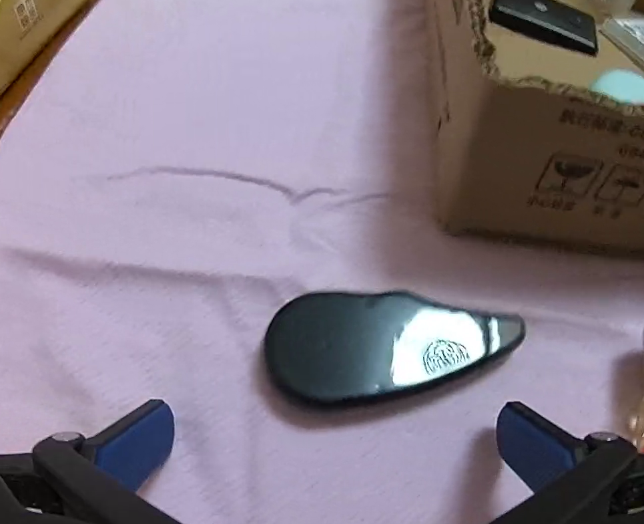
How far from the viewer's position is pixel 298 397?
149 mm

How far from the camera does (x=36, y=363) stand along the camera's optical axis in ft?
0.506

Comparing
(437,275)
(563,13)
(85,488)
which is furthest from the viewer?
(563,13)

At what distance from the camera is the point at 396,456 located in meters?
0.144

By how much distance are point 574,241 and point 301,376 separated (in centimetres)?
12.1

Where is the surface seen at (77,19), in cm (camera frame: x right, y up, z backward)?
(-16.6, 16.5, -27.8)

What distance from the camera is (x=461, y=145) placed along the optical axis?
0.152 metres

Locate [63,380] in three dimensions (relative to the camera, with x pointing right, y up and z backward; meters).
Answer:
(-0.090, -0.040, -0.152)

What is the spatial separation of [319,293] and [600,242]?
0.116 metres

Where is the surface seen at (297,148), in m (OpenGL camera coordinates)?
(-0.010, 0.049, -0.209)

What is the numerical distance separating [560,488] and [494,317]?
96mm

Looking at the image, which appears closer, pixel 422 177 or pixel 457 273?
pixel 457 273

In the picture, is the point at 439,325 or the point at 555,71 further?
the point at 555,71

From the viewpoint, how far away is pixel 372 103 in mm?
227

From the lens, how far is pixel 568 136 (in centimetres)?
13.6

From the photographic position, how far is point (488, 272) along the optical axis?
18.0cm

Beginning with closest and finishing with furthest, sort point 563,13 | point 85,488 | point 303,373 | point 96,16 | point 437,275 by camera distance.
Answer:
point 85,488 < point 303,373 < point 437,275 < point 563,13 < point 96,16

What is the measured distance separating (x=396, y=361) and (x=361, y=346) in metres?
0.012

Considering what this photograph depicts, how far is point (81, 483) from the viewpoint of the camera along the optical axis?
7.4 cm

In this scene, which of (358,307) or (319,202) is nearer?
(358,307)

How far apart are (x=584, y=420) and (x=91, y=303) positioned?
7.14 inches

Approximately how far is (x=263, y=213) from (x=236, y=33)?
0.132 meters

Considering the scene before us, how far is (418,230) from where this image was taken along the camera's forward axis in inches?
7.43
